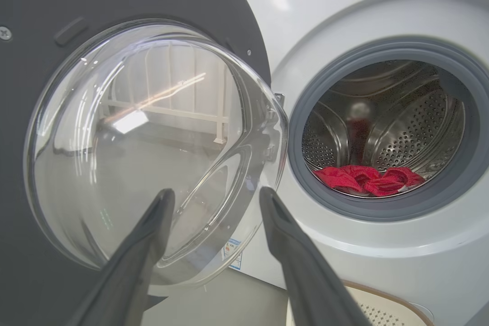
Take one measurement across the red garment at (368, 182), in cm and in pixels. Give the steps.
Real size ≈ 6.3 cm
Edge pixels: (368, 193), (369, 167)
Size in pixels = √((369 − 368)² + (193 − 167)²) = 26 px
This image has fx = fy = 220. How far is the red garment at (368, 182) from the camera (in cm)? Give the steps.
Distance from the camera = focal length × real size ÷ size in pixels = 220 × 6.3 ÷ 26 = 53.3 cm
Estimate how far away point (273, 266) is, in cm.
60.1
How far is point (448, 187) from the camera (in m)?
0.375
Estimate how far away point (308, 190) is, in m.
0.490
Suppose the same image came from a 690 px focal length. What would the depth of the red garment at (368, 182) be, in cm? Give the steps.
Distance from the camera = focal length × real size ÷ size in pixels = 690 × 6.3 ÷ 26 = 167.2 cm
